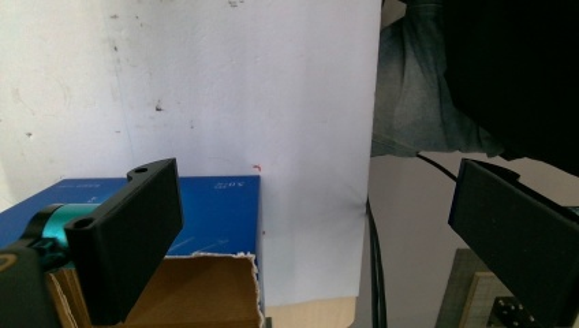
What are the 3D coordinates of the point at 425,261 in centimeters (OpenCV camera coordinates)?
(56.9, 41.0, 123.9)

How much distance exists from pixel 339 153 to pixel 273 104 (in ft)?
0.343

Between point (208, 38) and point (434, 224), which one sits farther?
point (434, 224)

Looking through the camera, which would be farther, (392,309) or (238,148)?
(392,309)

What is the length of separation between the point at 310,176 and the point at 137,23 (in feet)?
0.869

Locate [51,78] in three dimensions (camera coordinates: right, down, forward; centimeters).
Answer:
(-26.7, -9.6, 32.8)

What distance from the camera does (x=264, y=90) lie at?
13.77 inches

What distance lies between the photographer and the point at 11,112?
337 mm

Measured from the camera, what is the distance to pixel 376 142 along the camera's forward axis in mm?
467

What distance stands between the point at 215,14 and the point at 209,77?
0.067 meters

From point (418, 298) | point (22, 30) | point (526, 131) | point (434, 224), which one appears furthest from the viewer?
point (418, 298)

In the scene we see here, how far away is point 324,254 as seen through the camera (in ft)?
1.419

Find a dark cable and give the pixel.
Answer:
[376,260]

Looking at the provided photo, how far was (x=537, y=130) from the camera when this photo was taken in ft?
1.099

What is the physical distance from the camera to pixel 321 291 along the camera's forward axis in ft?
1.492

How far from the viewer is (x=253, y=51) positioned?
0.335 meters

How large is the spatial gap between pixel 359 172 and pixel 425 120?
0.480ft

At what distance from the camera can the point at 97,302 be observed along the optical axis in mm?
67
